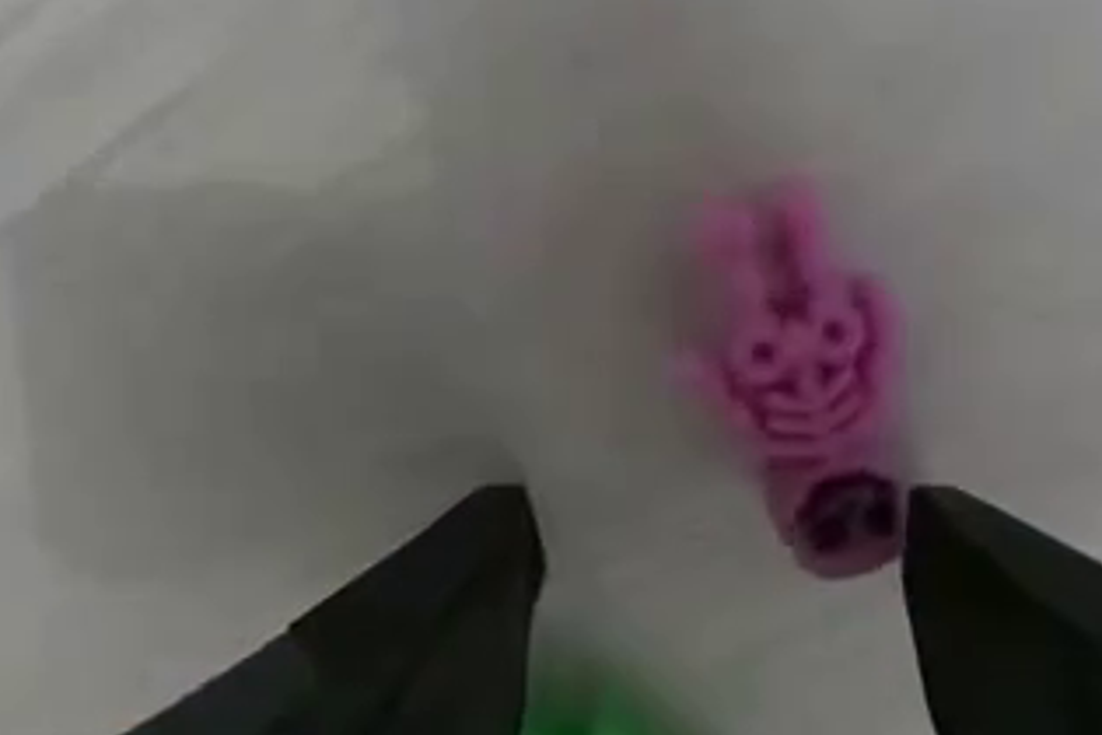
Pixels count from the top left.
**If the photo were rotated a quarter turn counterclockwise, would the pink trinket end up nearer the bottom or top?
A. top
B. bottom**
A

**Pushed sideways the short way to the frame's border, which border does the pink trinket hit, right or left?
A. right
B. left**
A

